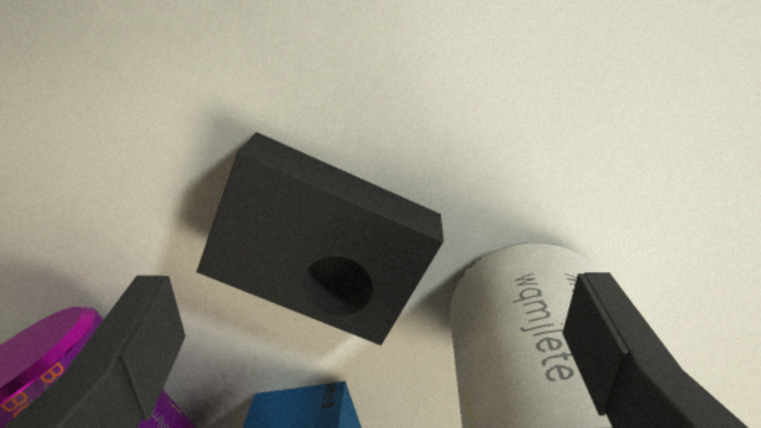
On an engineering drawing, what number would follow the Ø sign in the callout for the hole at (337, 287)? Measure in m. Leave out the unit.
0.03
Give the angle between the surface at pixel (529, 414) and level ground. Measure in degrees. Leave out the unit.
90
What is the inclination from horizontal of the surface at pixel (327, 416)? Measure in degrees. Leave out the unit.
90
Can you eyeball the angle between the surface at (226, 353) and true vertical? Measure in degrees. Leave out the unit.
90
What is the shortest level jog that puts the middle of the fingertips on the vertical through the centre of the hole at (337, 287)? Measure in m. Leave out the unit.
0.05
